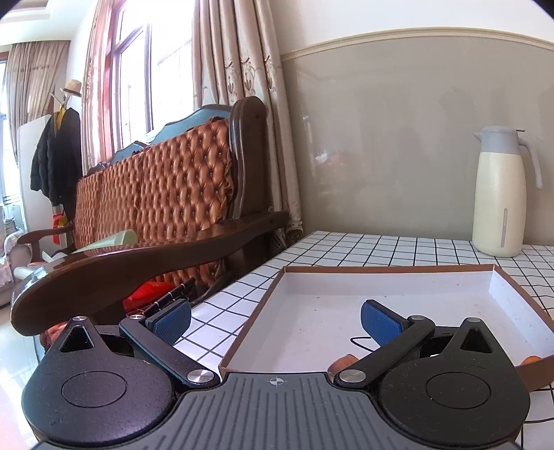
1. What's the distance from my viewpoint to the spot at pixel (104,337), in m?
I'd estimate 0.076 meters.
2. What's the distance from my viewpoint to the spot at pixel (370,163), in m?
I'd estimate 0.635 meters.
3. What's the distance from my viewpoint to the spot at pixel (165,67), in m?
I'd estimate 1.129 meters.
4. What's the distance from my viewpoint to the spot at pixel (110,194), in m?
I'd estimate 1.063 meters.
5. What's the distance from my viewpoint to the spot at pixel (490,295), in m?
I'd estimate 0.279 meters.
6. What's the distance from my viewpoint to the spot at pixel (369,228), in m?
I'd estimate 0.680 meters.
